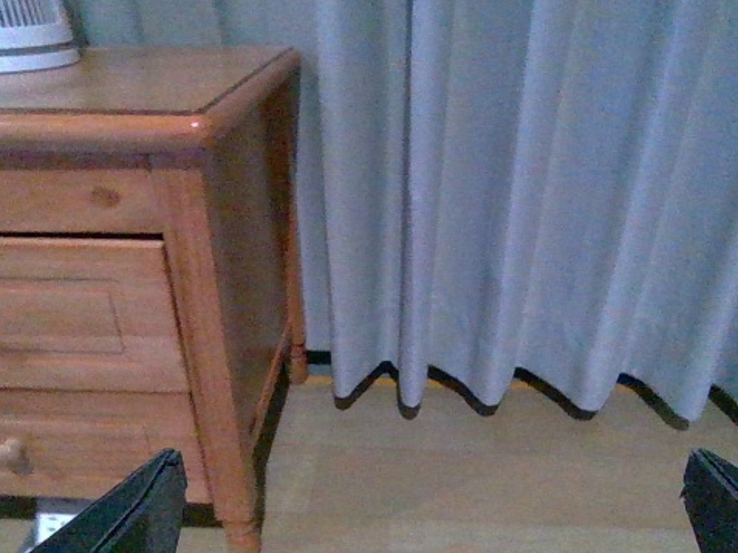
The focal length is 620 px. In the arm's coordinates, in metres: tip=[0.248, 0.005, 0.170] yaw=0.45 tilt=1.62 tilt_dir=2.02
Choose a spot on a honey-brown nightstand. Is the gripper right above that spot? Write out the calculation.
Honey-brown nightstand: pixel (218, 236)
Going straight down, the gripper lands: below the picture
Gap right in the picture: about -0.139 m
Gap up in the picture: about 0.389 m
Picture right, in the arm's axes = (cos(yaw), sin(yaw)) = (cos(0.45), sin(0.45)) = (0.900, 0.435)
Picture up, in the arm's axes = (-sin(yaw), cos(yaw)) = (-0.435, 0.900)
Move = gap right * picture right + gap up * picture up = -0.139 * (0.900, 0.435) + 0.389 * (-0.435, 0.900) = (-0.294, 0.290) m
Target = tip + move = (0.248, 0.005) + (-0.294, 0.290) = (-0.046, 0.295) m
Distance to move = sqrt((-0.294)^2 + 0.290^2) = 0.413 m
Lined up (within 0.02 m)? 0.413 >= 0.02, so no
